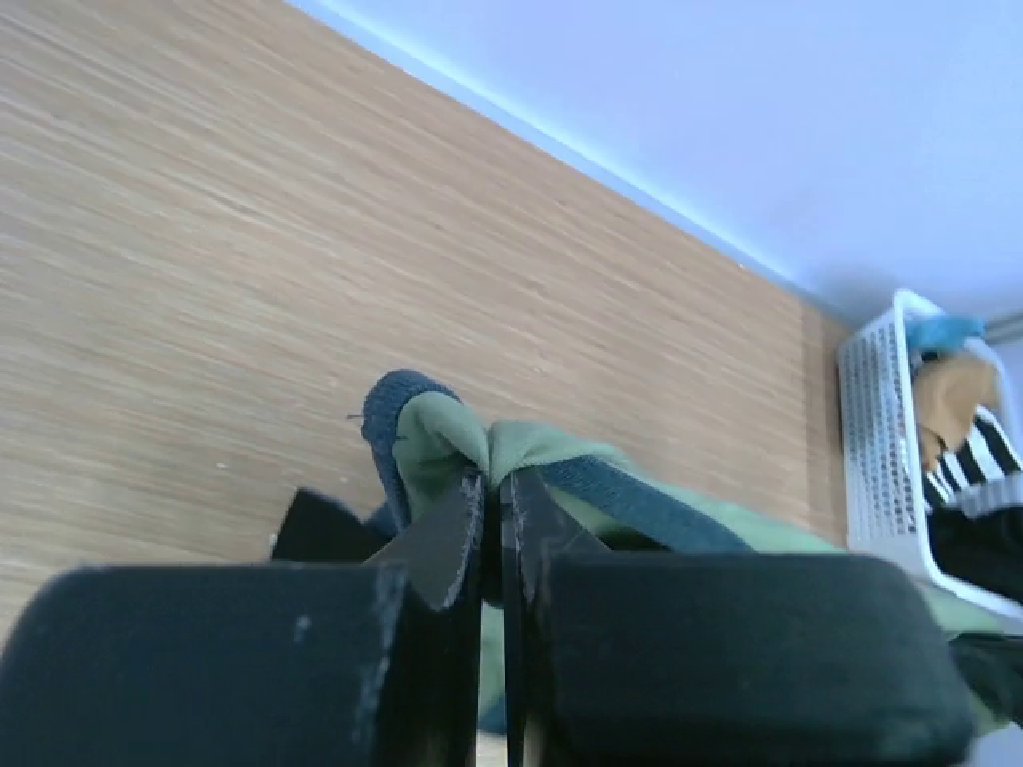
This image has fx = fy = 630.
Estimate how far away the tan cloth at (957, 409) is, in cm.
74.9
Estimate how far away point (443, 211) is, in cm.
55.5
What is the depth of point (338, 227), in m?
0.499
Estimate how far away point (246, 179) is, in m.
0.472
